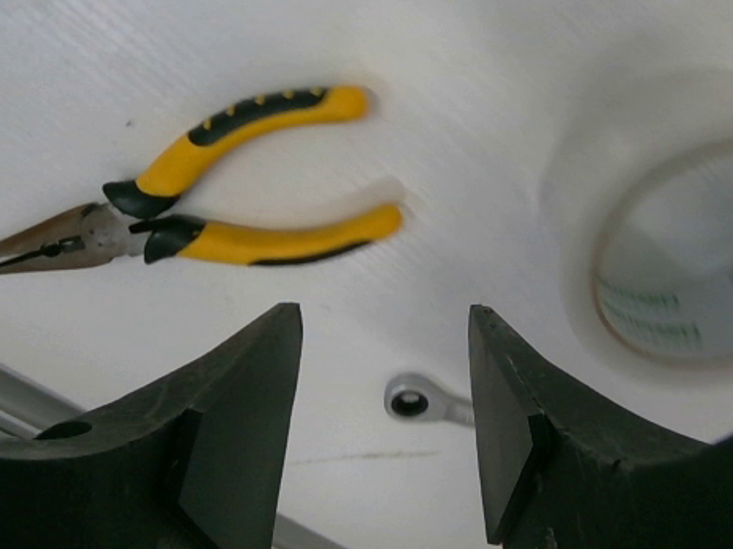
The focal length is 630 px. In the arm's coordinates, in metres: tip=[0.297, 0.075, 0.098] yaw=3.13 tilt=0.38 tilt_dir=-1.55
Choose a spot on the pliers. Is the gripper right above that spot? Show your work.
Pliers: at (91, 235)
Where the gripper would land: (394, 185)
Error right in the picture: about -0.109 m
Error up in the picture: about -0.016 m
Picture right, in the arm's axes = (cos(yaw), sin(yaw)) = (cos(3.13), sin(3.13)) = (-1.000, 0.012)
Picture up, in the arm's axes = (-sin(yaw), cos(yaw)) = (-0.012, -1.000)
Move = error right * picture right + error up * picture up = -0.109 * (-1.000, 0.012) + (-0.016) * (-0.012, -1.000) = (0.109, 0.015) m
Target = tip + move = (0.297, 0.075) + (0.109, 0.015) = (0.406, 0.090) m
Length of the move = sqrt(0.109^2 + 0.015^2) = 0.110 m
Lined up (within 0.02 m)? 0.110 >= 0.02, so no
